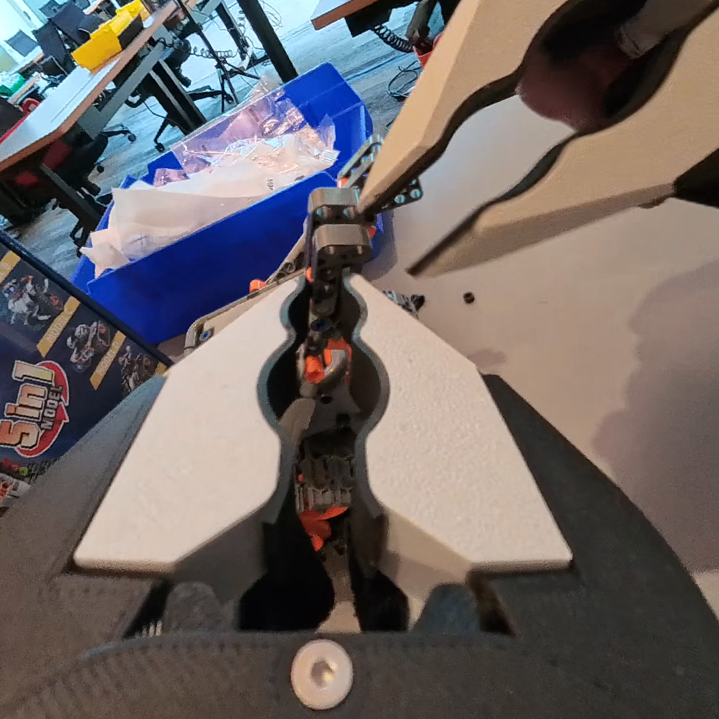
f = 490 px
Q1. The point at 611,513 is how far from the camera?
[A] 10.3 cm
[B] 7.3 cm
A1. B

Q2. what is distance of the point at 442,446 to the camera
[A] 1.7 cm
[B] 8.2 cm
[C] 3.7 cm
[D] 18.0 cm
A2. B

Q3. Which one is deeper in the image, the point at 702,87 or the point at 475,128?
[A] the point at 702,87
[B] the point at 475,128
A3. B

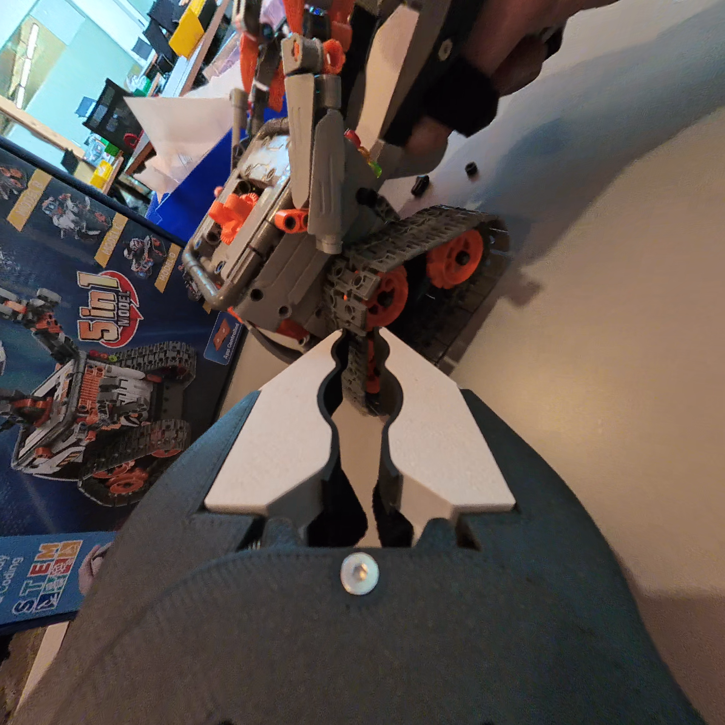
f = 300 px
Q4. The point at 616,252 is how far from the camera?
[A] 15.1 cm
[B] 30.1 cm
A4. A

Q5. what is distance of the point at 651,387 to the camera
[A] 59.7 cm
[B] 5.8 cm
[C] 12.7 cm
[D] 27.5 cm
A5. C

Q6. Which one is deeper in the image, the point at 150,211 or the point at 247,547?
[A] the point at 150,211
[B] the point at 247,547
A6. A

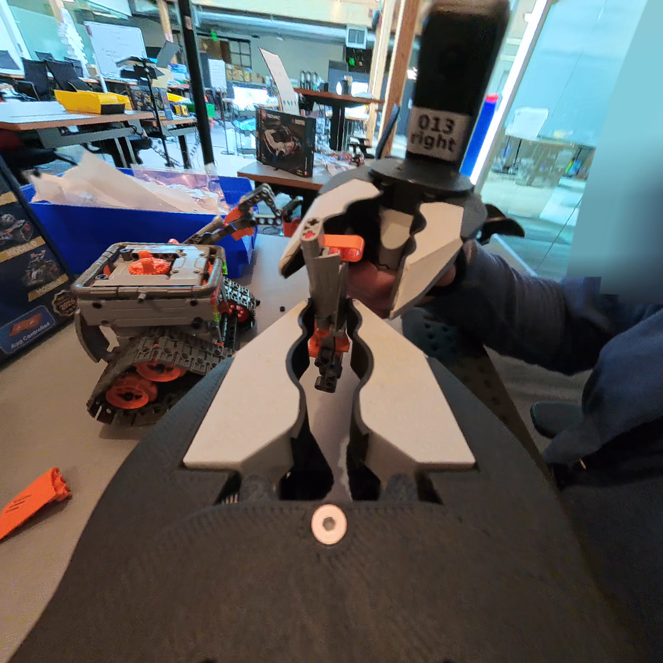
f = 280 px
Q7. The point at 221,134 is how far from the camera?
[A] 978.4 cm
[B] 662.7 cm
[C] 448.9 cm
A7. C

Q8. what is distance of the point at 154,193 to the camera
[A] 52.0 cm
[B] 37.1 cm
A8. B

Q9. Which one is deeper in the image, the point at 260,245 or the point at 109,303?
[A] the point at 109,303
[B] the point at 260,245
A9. B

